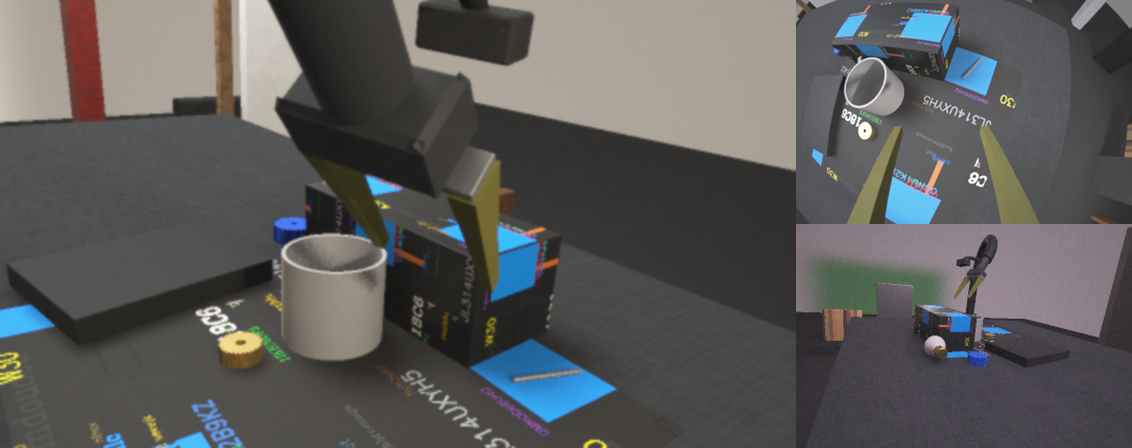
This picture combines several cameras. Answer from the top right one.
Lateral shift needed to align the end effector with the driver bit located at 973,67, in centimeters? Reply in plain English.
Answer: The left/right gap between the gripper fingers and the driver bit located at 973,67 measures 6.1 centimeters right.
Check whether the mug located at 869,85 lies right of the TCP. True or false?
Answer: false
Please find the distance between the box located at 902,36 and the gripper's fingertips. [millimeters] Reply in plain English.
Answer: The box located at 902,36 lies roughly 153 millimeters from the fingertips.
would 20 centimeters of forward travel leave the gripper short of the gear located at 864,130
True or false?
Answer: false
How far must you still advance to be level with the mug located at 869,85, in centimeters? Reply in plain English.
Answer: Depth-wise, along the approach, the mug located at 869,85 lies in front of the fingers by 16.9 centimeters.
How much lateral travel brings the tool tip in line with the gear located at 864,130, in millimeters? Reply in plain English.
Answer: In the left-right direction, the gear located at 864,130 is displaced from the claw by 158 millimeters left.
